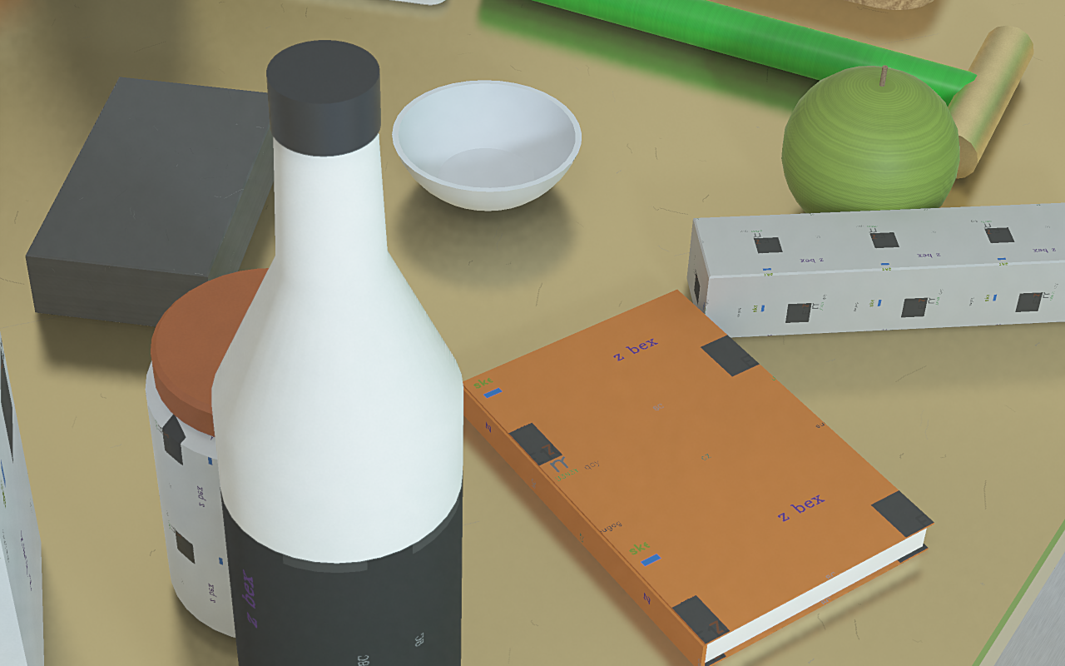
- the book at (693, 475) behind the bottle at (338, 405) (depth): 0.251 meters
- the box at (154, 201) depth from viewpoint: 0.918 meters
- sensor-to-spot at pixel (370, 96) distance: 0.527 meters
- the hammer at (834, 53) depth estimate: 1.049 meters
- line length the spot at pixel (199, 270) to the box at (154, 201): 0.055 meters
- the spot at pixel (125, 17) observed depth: 1.095 meters
